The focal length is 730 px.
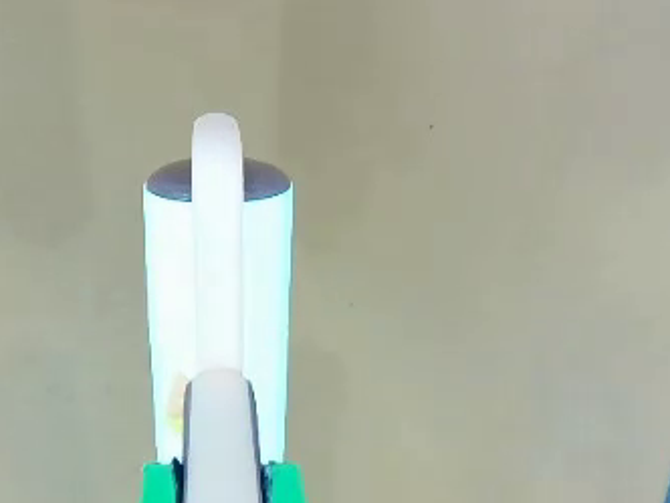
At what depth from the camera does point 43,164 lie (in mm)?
361

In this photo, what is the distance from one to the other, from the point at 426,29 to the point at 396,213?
9.9 centimetres

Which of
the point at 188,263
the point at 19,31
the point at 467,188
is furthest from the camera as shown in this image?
the point at 467,188

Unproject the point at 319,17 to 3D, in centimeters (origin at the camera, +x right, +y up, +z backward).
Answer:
(-0.6, 12.1, -36.4)

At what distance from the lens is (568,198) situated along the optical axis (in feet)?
1.32

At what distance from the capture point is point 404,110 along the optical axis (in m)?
0.38

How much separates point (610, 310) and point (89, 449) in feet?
1.04

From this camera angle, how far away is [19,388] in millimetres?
381

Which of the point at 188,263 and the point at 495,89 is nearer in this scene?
the point at 188,263

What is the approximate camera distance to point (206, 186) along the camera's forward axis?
0.20 meters

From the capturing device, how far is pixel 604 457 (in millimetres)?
439

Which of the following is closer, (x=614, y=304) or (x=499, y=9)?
(x=499, y=9)

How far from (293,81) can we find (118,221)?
0.12 m

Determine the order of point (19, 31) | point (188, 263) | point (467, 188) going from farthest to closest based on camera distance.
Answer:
point (467, 188), point (19, 31), point (188, 263)

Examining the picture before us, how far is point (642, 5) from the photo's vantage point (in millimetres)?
384

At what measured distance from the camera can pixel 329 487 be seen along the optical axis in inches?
16.40

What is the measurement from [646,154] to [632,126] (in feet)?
0.06

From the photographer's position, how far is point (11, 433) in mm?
385

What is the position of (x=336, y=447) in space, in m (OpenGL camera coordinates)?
(0.002, -0.113, -0.412)

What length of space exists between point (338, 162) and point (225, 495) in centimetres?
26.0

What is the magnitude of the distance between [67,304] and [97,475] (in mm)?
105

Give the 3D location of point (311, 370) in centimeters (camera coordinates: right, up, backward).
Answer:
(-1.2, -6.6, -40.1)
